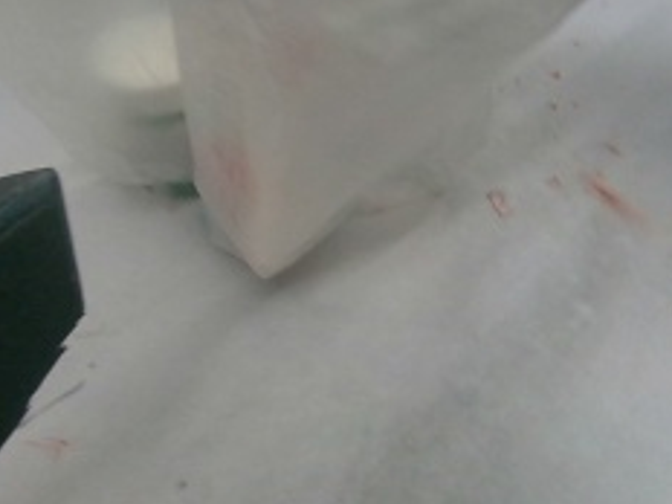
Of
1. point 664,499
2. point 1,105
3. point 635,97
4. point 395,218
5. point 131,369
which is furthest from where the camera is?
point 635,97

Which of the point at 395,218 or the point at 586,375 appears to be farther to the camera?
the point at 395,218

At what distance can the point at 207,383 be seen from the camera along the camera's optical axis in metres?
0.186

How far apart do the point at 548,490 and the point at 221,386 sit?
0.095 meters

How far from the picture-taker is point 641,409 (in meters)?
0.182

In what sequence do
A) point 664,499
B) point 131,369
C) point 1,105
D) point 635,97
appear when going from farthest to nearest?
1. point 635,97
2. point 1,105
3. point 131,369
4. point 664,499

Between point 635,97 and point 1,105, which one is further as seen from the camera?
point 635,97

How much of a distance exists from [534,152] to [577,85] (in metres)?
0.062

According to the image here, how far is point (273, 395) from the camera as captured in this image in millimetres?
184

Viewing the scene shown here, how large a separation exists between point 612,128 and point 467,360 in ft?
0.478

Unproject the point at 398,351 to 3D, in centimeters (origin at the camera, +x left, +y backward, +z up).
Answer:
(-1.9, -19.3, -3.0)

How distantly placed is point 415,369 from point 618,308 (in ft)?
0.242

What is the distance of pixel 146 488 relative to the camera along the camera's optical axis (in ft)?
0.543

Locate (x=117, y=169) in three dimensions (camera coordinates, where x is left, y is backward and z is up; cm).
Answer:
(8.0, -23.3, 3.1)

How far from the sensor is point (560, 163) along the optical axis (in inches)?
10.09

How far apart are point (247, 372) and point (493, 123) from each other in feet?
0.518

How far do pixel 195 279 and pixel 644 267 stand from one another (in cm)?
15.6

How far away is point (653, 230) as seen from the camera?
232 mm

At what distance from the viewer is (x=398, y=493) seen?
165mm

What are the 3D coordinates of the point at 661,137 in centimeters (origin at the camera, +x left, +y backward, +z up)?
(-14.3, -27.0, 5.0)

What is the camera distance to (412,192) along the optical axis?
0.242 m

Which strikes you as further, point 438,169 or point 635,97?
point 635,97

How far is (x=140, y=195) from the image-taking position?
0.234 meters
